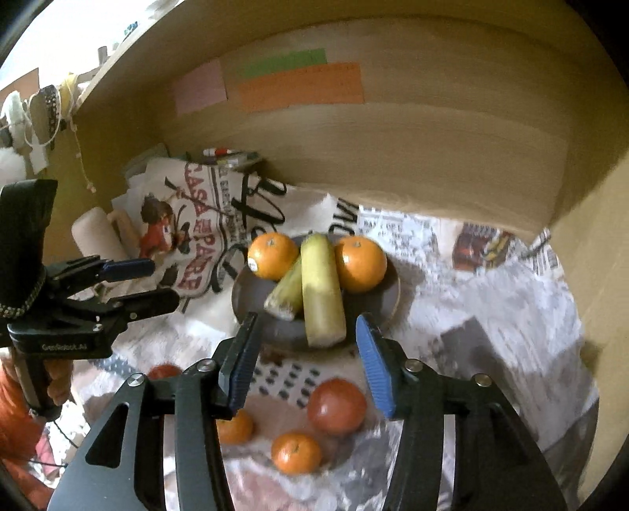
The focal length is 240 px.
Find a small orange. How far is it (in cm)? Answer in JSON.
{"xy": [361, 261], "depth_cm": 24.9}
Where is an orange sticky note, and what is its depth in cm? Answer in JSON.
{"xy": [324, 84], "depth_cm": 27.9}
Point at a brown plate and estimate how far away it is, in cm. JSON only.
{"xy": [282, 336], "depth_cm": 24.0}
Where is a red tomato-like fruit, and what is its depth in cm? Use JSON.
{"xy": [337, 405], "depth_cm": 15.3}
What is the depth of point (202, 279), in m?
0.338
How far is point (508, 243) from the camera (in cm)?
28.9
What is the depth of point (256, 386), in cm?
20.7
